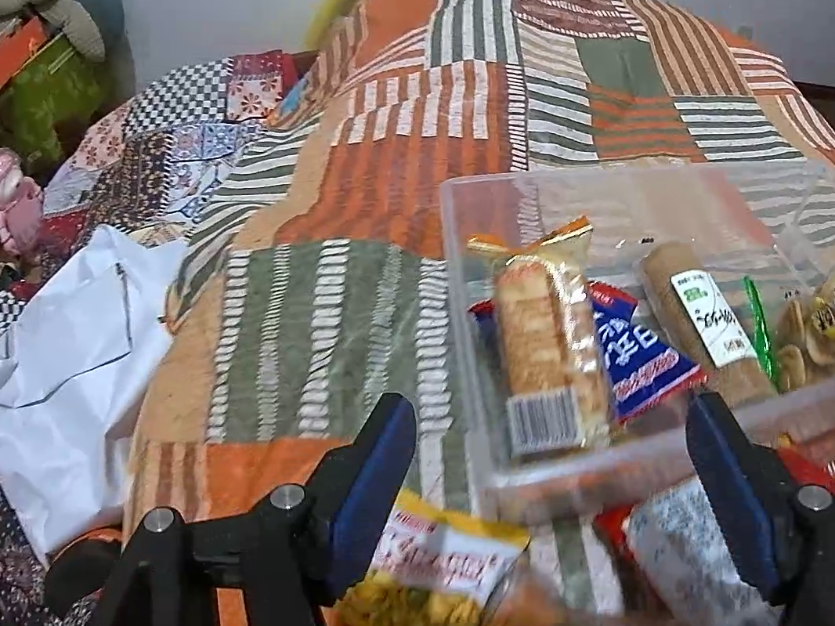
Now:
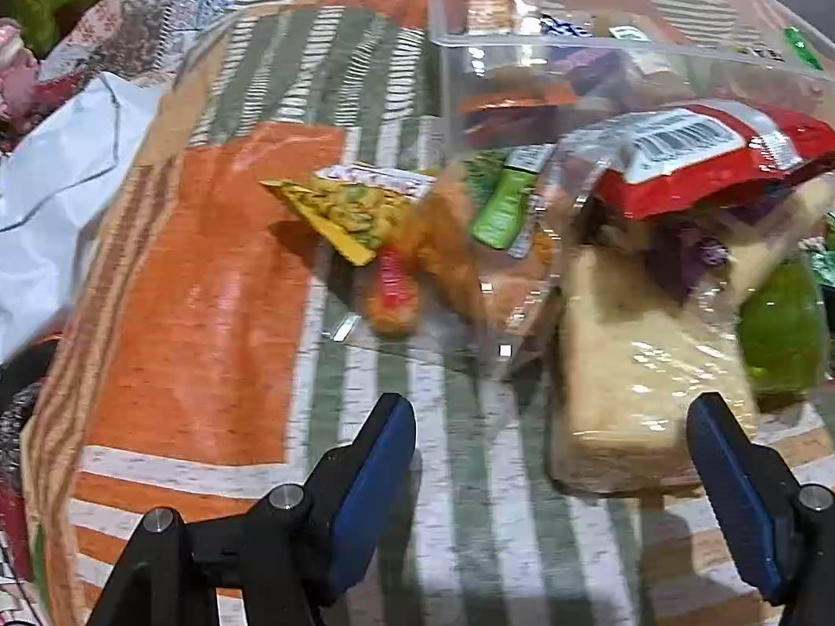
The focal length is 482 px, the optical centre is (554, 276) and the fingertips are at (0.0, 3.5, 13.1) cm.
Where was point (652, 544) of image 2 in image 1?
out of view
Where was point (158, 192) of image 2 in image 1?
[187, 485]
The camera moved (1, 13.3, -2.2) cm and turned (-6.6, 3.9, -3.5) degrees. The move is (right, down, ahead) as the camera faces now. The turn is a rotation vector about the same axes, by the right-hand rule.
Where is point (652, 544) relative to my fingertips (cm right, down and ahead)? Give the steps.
Same point in image 1: out of view, so can't triangulate
Estimated depth ≈ 13.1 cm
Right of the camera ≈ 3.0 cm
Down from the camera ≈ 8.3 cm
Offset = (right, down, depth) − fingertips = (3.0, 8.3, 13.1) − (0.0, 3.5, 13.1) = (3.0, 4.8, 0.0) cm
If I closed now, would that point be between the fingertips? no
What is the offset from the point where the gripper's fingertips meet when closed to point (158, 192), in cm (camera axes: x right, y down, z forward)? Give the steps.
Same point in image 1: (187, 485)
Lens distortion: too large to triangulate
Estimated depth ≈ 21.1 cm
Right of the camera ≈ -23.5 cm
Down from the camera ≈ -5.0 cm
Offset = (right, down, depth) − fingertips = (-23.5, -5.0, 21.1) − (0.0, 3.5, 13.1) = (-23.5, -8.5, 8.0) cm
If I closed now, would that point be between the fingertips? no
